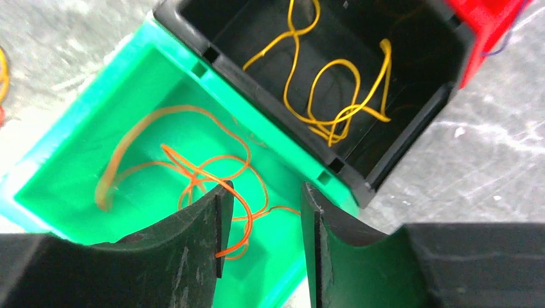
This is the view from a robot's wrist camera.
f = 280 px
How do I get the adjoining green bin at x=155, y=76 to the location of the black bin at x=225, y=29? Answer in camera directions: left/right, up/down, forward/back. (in centimetres)
=> right: 3.4, up: 5.0, forward: 4.8
Which way, left or right, should the adjoining red bin at x=489, y=15 be dragged across the image to reach the black bin at x=225, y=29?
=> left
In the image, does the adjoining red bin at x=489, y=15 appear up or down from the adjoining green bin at x=155, y=76?
=> up
Determine whether a 5 cm forward translation of the gripper moves the fingertips beyond the point level with the adjoining red bin at x=489, y=15. True or false?
=> False.
